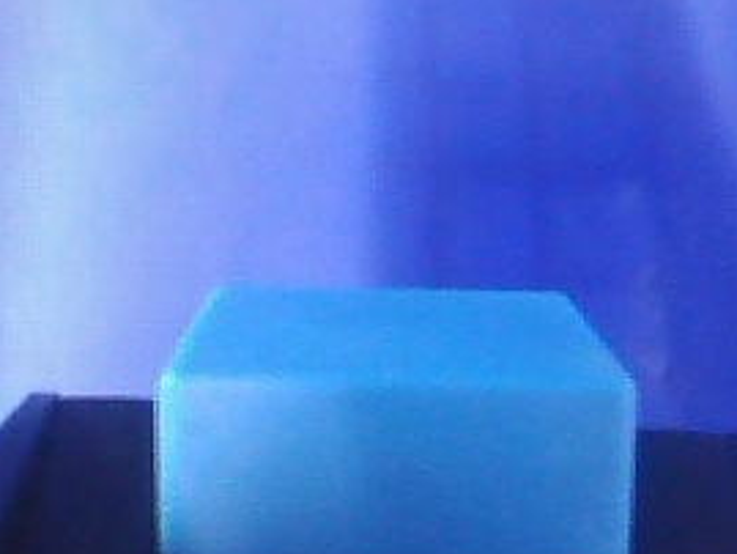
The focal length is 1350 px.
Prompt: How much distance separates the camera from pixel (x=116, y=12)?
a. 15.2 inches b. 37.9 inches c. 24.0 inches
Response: a

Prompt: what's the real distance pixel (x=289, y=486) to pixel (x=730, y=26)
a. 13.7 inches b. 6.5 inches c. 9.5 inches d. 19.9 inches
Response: a

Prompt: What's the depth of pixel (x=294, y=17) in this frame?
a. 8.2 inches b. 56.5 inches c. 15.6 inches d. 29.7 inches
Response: c

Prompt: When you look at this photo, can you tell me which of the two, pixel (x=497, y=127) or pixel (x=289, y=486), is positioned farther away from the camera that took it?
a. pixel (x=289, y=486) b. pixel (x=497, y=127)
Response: b

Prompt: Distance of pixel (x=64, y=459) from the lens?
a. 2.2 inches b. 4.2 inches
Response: b

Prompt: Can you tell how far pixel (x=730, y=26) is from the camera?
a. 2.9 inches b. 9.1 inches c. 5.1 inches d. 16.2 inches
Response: d

